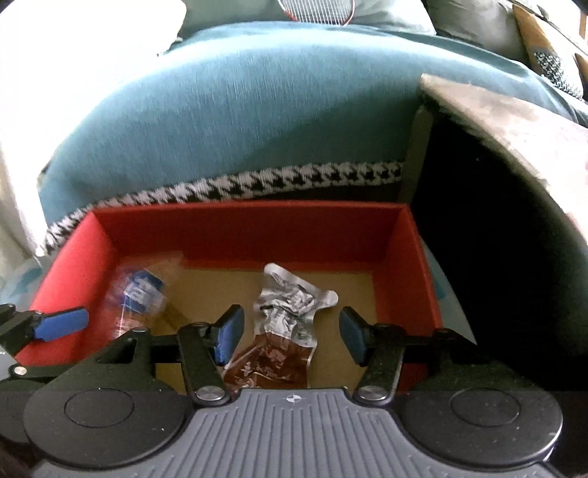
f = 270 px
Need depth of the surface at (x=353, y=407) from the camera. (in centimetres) 5.3 cm.
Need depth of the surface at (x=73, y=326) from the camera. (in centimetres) Its depth is about 14.9 cm.
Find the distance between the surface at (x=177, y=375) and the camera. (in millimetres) It's roughly 172 mm from the lens.
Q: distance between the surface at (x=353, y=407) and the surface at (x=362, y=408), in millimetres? Somewhere around 2 mm.
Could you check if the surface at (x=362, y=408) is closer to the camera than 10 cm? Yes
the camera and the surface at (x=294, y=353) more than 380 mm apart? No
